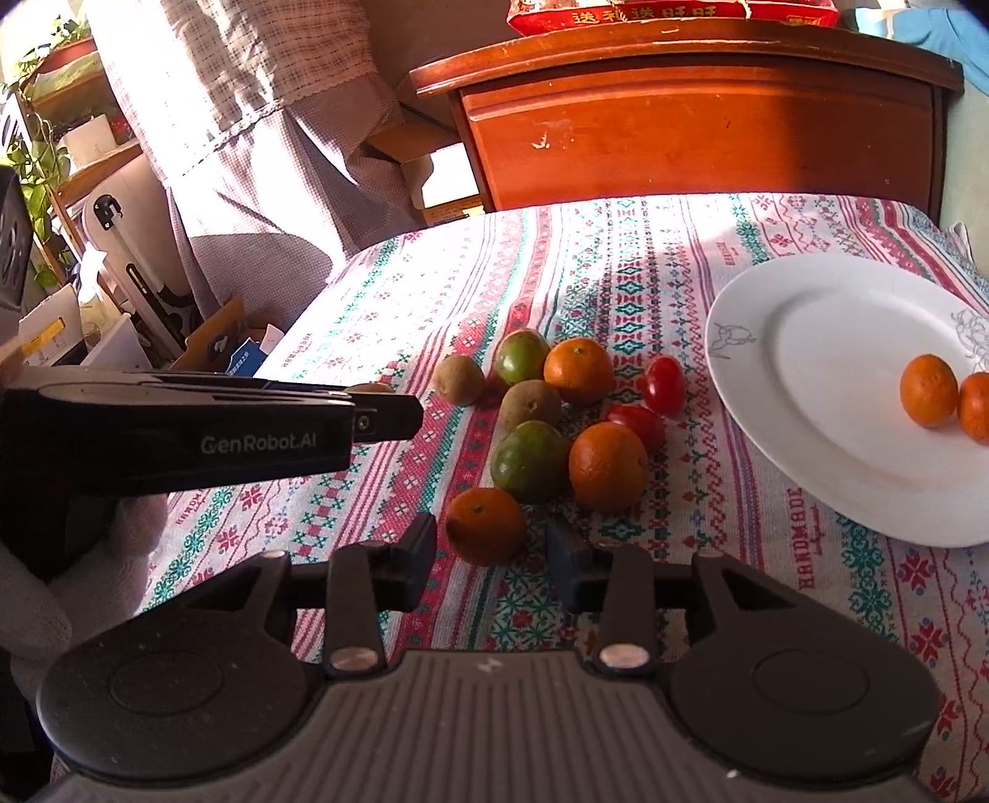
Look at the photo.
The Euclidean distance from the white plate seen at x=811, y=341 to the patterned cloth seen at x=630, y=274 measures 12 centimeters.
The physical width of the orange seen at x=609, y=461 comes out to 3 centimeters.
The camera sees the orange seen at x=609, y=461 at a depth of 16 centimeters.
